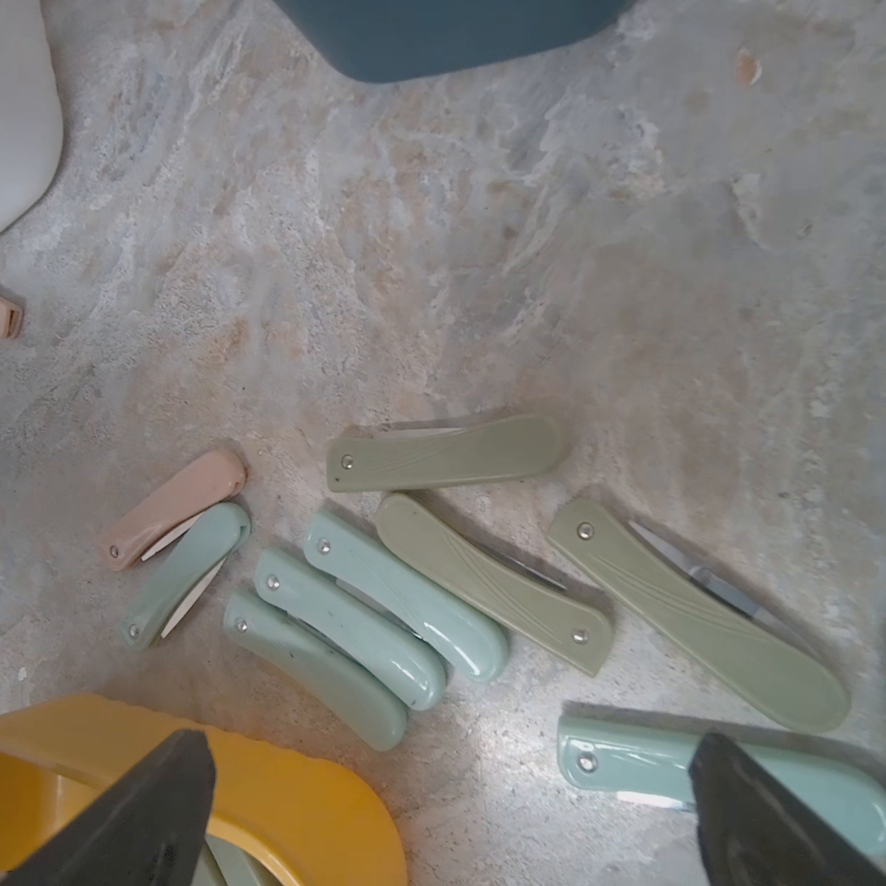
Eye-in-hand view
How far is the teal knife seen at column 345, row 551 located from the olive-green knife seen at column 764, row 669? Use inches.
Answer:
It comes to 6.1 in.
